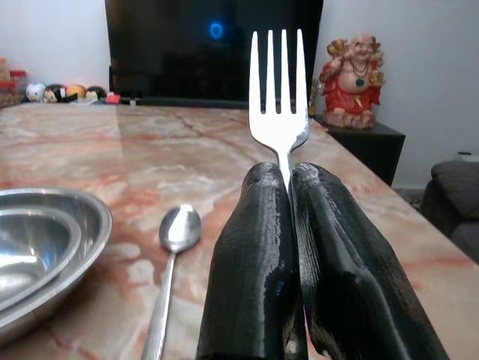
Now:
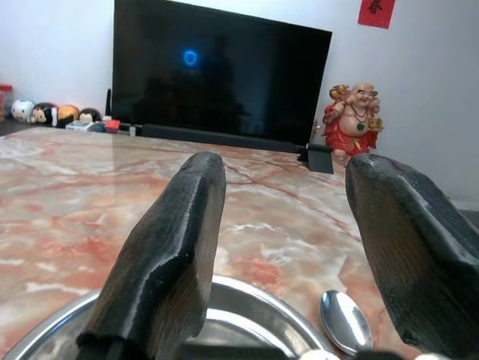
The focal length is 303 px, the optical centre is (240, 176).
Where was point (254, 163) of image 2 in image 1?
[216, 120]
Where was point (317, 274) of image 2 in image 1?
[195, 199]
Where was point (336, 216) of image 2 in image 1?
[259, 159]
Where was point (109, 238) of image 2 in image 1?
[33, 178]
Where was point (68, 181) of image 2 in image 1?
[26, 141]
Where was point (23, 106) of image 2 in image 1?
[36, 89]
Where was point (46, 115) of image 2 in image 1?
[56, 95]
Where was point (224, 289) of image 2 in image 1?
[63, 197]
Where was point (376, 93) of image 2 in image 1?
[378, 45]
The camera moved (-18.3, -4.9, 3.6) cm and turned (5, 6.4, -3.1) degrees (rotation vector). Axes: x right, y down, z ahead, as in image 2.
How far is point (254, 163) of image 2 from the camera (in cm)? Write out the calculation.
In image 1: (216, 120)
Lens distortion: small
Corrected for the turn = (216, 120) rotated by (-5, -6.4, 3.1) degrees = (184, 144)
Shift in x = 184 − 254 = -70 px
Pixels from centre = 184 − 240 = -56 px
Depth = (focal length × move right − pixels from centre × move ahead) / shift = (303 × (-18.3) − (-56) × 3.6) / (-70) = (-5544.9 − (-201.6)) / (-70) = -5343.3 / (-70) = 76.3 cm
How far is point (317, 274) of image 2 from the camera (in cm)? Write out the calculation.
In image 1: (195, 199)
Lens distortion: small
Corrected for the turn = (195, 199) rotated by (-5, -6.4, 3.1) degrees = (157, 223)
Shift in x = 157 − 317 = -160 px
Pixels from centre = 157 − 240 = -83 px
Depth = (focal length × move right − pixels from centre × move ahead) / shift = (303 × (-18.3) − (-83) × 3.6) / (-160) = (-5544.9 − (-298.8)) / (-160) = -5246.1 / (-160) = 32.8 cm
